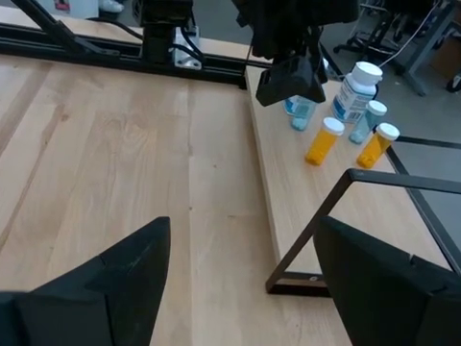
> If this photo were flipped top-to-bottom, on which side would the orange medicine bottle at 332,128 appear, right or left?
Right.
> From the camera's view, which side of the gripper is the orange medicine bottle at 332,128 not on, left or right?
Left.
